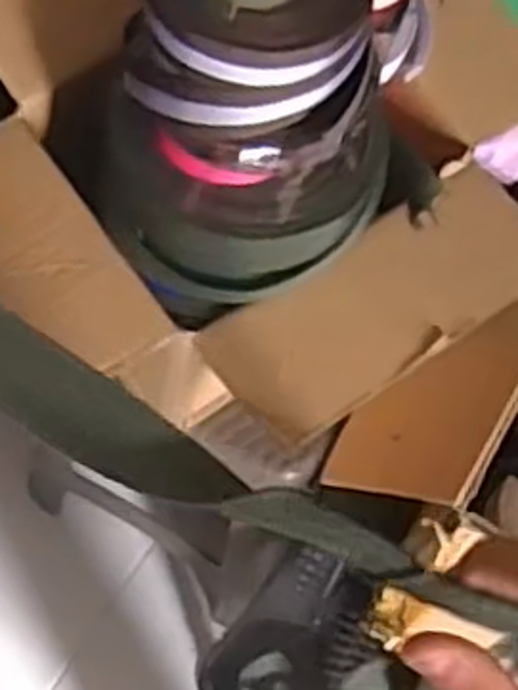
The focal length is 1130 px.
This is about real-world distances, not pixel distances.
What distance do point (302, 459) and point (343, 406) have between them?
0.227 metres

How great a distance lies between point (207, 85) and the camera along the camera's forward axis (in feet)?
2.330

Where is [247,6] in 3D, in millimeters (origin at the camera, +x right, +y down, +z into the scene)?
(-9, -189, 686)

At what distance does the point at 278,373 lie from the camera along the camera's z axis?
82.4 centimetres

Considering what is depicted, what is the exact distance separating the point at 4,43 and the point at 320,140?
0.285 m

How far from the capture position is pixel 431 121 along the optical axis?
0.907 meters

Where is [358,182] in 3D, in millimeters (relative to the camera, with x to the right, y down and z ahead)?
(63, -104, 780)

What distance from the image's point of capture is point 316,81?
0.719m

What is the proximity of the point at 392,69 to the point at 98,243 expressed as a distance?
10.45 inches

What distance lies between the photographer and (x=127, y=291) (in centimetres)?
82.6

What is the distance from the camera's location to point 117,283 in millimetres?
827

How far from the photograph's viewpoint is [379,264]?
0.863 m

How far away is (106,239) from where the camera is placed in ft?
2.736

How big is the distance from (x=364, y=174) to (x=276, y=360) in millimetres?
141

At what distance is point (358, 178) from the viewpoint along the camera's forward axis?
0.777 meters

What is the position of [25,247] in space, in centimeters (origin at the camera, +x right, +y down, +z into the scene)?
(-16.9, -7.0, 82.7)
